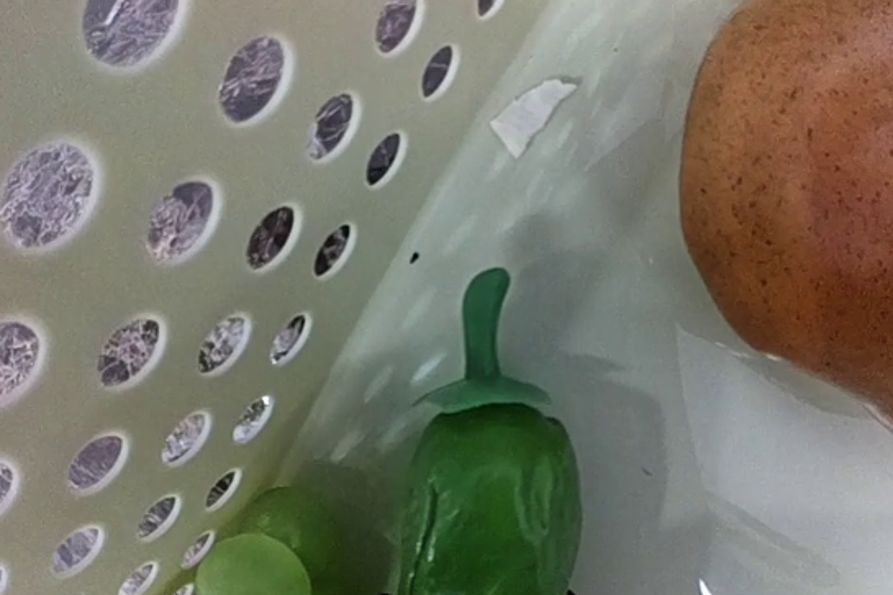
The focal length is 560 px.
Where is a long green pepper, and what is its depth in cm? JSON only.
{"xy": [492, 518], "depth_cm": 7.0}
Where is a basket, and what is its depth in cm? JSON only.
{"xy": [244, 182], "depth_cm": 5.3}
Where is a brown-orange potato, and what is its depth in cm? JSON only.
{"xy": [844, 174], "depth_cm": 4.5}
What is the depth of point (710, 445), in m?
0.09
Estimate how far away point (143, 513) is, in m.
0.07
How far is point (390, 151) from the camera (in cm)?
7.6
